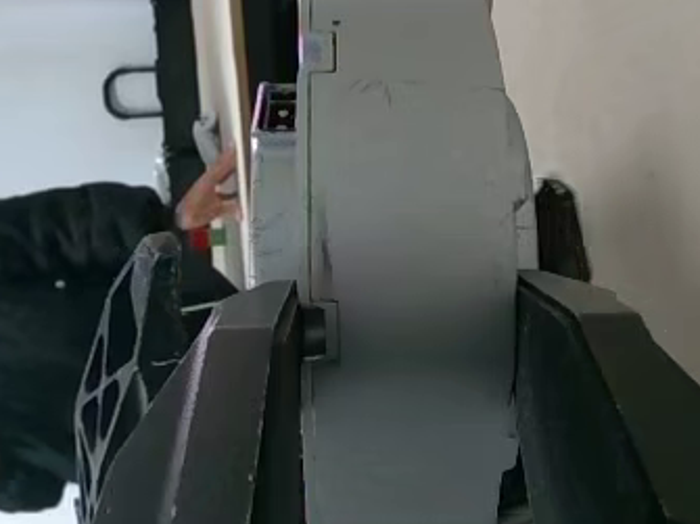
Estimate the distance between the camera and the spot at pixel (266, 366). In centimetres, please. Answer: 7.5
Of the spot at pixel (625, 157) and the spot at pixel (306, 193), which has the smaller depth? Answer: spot at pixel (306, 193)
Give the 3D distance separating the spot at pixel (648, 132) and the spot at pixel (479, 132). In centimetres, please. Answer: 10.9
